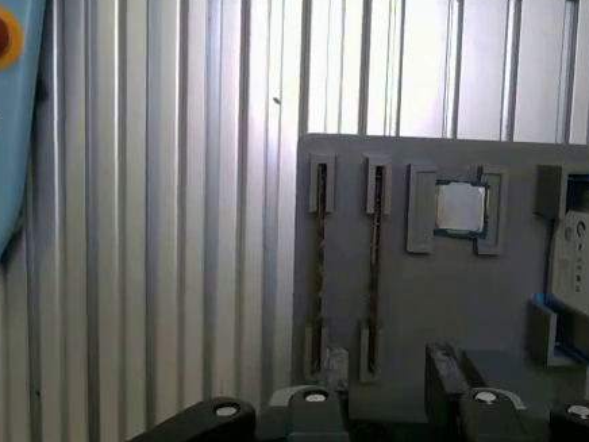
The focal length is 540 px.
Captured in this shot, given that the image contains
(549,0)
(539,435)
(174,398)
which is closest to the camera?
(539,435)

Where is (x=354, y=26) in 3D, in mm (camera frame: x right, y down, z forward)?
(40, -128, 347)

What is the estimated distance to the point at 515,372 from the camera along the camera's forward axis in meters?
0.331

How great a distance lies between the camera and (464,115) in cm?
34.8

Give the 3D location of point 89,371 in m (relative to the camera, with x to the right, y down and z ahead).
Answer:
(-0.141, 0.104, 0.387)

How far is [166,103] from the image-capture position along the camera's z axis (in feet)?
1.185

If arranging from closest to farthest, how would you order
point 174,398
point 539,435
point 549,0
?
1. point 539,435
2. point 549,0
3. point 174,398

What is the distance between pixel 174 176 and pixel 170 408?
6.37 inches

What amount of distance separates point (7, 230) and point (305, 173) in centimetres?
18.9

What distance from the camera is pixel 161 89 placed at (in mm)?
360

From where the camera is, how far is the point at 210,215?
0.368 meters

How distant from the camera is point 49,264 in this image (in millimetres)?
378

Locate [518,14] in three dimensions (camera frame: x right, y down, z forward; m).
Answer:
(0.149, -0.138, 0.339)

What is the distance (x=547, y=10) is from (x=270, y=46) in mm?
186

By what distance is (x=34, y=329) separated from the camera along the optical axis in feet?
1.272

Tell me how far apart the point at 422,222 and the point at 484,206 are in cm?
4.2

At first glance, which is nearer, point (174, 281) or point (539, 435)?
point (539, 435)

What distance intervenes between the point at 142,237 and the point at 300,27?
0.574 ft

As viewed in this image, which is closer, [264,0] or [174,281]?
[264,0]

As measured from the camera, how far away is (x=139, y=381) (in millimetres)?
384

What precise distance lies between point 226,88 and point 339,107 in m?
0.076

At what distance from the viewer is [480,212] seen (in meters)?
0.337

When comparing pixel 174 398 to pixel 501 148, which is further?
pixel 174 398
